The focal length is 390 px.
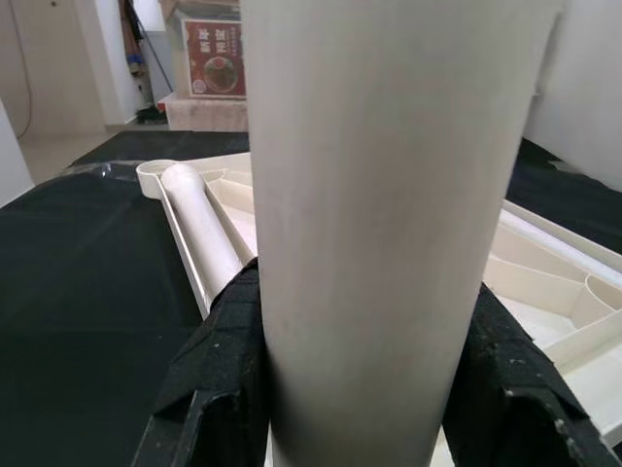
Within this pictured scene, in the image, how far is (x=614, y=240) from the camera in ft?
1.344

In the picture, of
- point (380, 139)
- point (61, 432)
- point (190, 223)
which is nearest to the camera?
point (380, 139)

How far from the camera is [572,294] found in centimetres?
30.2

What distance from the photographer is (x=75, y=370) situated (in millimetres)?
260

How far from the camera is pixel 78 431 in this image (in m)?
0.223

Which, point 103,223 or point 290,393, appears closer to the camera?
point 290,393

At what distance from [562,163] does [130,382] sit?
649 mm

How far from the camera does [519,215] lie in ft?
1.261

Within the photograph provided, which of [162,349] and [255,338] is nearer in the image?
[255,338]

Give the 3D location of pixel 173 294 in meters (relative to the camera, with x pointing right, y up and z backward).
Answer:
(-0.116, -0.054, -0.328)

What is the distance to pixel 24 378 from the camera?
0.253 meters

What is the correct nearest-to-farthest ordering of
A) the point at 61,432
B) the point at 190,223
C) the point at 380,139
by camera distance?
1. the point at 380,139
2. the point at 61,432
3. the point at 190,223

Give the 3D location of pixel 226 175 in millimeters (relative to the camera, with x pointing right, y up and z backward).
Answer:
(-105, 67, -482)

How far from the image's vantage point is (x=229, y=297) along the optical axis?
0.074m

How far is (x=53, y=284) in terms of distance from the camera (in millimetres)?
339

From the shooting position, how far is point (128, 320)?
0.301m

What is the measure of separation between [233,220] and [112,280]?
0.444ft

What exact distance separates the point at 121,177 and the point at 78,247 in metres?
0.180

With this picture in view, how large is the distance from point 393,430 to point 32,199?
1.830ft

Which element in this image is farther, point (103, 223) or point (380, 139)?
point (103, 223)

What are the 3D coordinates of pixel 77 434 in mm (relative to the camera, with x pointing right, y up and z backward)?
(-134, -116, -221)

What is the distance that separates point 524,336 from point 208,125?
101.2 centimetres

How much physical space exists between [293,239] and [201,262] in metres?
0.290
